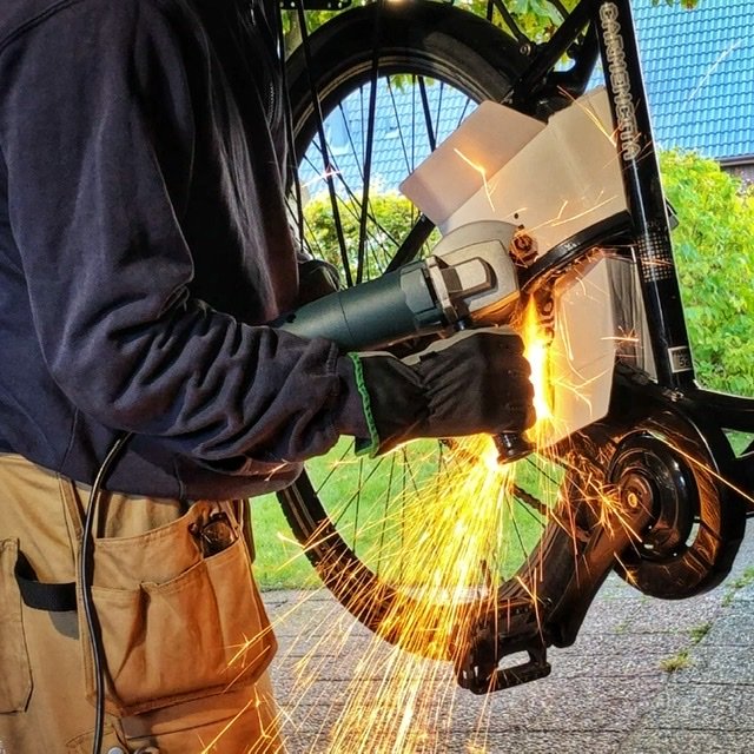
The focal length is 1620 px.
The black work glove at pixel (447, 389) has a width of 0.10 m.
The depth of the black work glove at pixel (447, 389) is 1.74 m.
The true length of the glove cuff at pixel (368, 412), not its pixel size, is 0.11 m.
Between the black work glove at pixel (447, 389) and the grinder body at pixel (422, 301), the distance is 0.13 m.
